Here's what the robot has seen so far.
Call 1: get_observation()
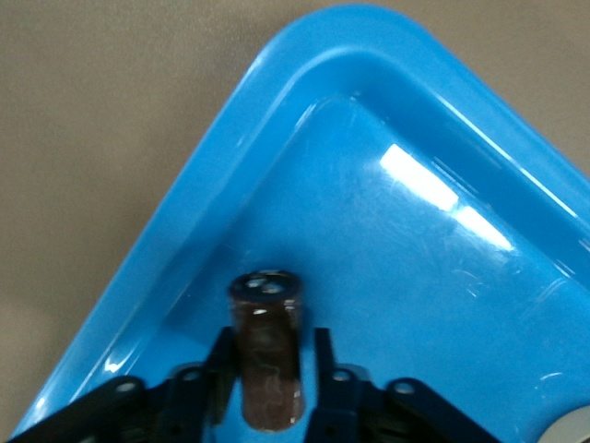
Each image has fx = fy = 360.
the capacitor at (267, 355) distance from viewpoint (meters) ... 0.137
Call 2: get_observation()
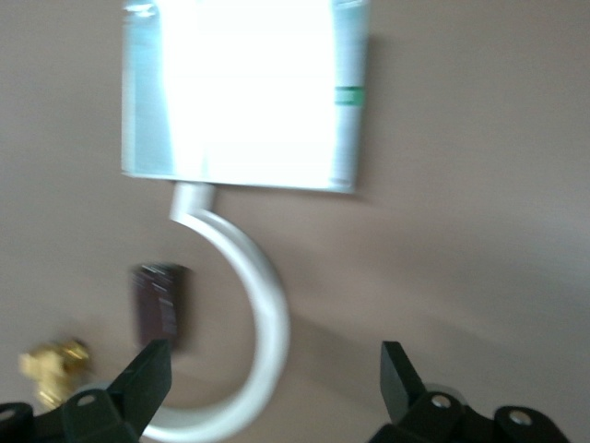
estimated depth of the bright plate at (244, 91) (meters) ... 0.189
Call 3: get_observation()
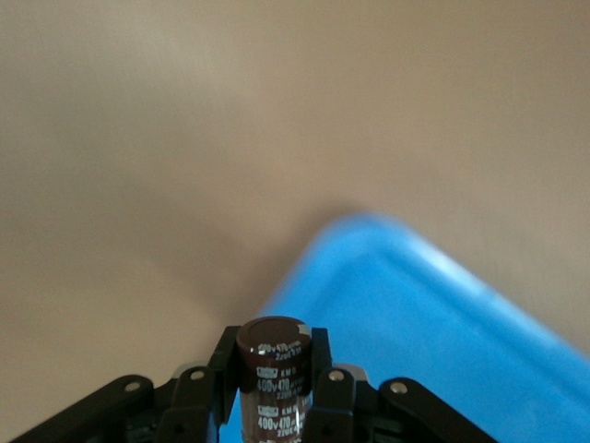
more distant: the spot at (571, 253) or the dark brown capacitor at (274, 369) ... spot at (571, 253)
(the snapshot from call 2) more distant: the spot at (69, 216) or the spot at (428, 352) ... spot at (69, 216)
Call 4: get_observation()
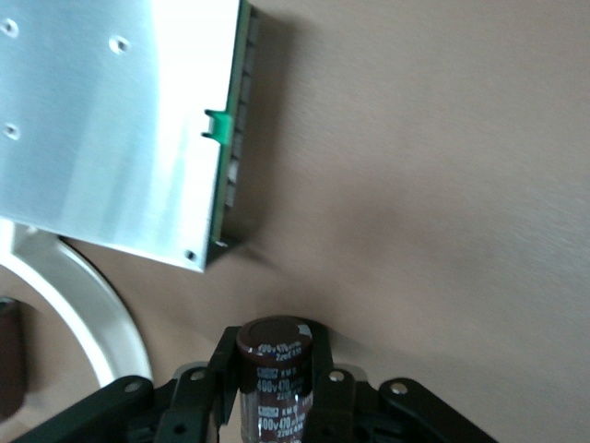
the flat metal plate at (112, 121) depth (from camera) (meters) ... 0.116
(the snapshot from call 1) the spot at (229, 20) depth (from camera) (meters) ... 0.128
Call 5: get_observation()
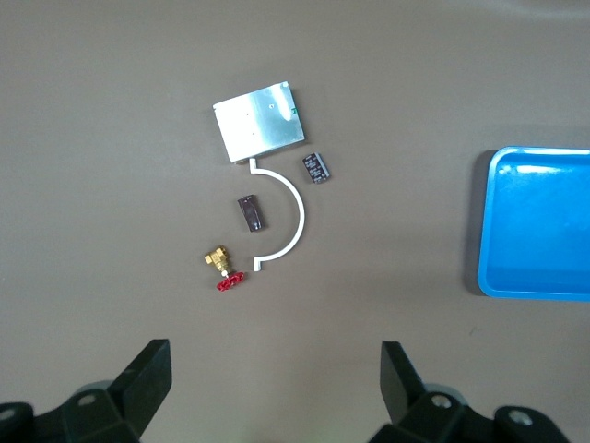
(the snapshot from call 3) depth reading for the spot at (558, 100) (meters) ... 0.208
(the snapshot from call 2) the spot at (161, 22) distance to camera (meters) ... 0.194
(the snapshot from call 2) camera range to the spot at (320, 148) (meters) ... 0.184
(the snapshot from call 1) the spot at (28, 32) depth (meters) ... 0.128
